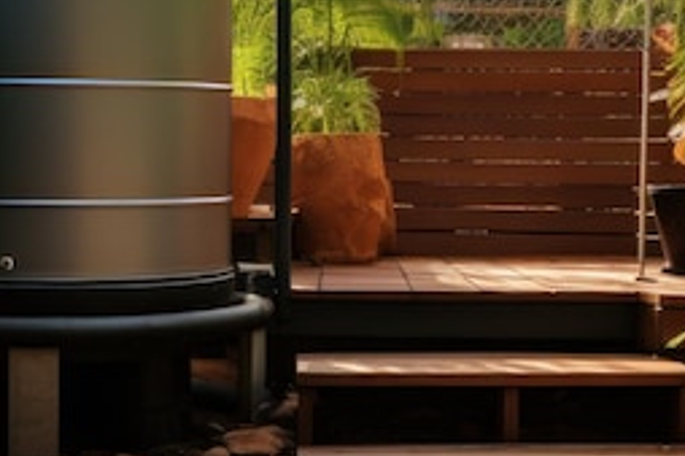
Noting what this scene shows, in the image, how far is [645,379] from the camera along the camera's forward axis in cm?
548

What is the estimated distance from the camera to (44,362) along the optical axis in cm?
519

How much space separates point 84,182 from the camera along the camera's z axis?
5.24 metres

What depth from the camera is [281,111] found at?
5.81 m

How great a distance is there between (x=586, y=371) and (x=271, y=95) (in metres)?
2.53

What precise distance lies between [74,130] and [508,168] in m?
3.62

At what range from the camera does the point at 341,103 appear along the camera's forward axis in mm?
7679

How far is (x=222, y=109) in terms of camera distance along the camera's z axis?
5.58m

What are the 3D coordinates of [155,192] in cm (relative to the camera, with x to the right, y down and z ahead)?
(-55, -10, 534)

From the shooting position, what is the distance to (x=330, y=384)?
5.49 metres

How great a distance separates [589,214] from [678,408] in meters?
3.01

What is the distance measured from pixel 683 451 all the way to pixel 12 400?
76.5 inches

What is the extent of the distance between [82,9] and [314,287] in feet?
4.72

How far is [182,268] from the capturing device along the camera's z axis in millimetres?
5441

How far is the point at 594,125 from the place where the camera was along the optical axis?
336 inches

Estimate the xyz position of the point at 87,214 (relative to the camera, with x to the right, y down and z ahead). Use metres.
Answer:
(-0.73, -0.04, 5.24)

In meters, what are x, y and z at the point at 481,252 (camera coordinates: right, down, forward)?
(0.64, 0.11, 8.38)

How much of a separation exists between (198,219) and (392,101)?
125 inches
